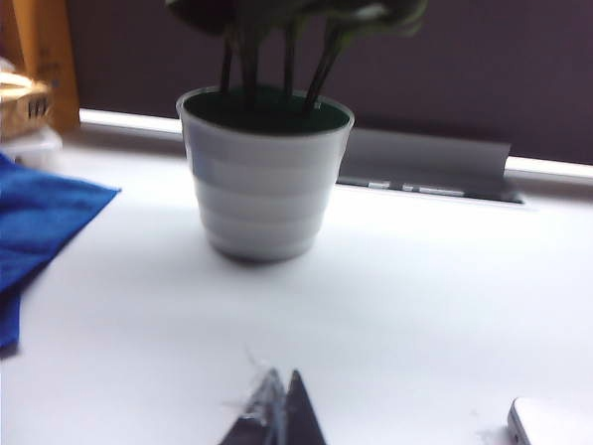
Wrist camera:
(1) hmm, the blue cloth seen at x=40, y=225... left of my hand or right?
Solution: Aligning the TCP with the blue cloth seen at x=40, y=225 requires a shift to the left.
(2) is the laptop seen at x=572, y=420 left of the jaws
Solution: Nope
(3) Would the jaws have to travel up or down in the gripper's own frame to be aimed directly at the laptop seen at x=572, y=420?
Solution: For pointing at the laptop seen at x=572, y=420, the required vertical shift in the tool frame is down.
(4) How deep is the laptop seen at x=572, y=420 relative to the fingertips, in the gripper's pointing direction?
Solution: The fingertips would draw even with the laptop seen at x=572, y=420 after a forward move of 11.5 centimetres.
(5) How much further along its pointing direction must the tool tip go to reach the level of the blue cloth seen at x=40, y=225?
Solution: The blue cloth seen at x=40, y=225 lies ahead of the gripper tips, along the gripper axis, by 29.5 centimetres.
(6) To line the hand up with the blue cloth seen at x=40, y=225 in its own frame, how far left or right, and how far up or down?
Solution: To center the blue cloth seen at x=40, y=225 on the tool axis, the gripper moves 26.1 centimetres left and 14.1 centimetres down.
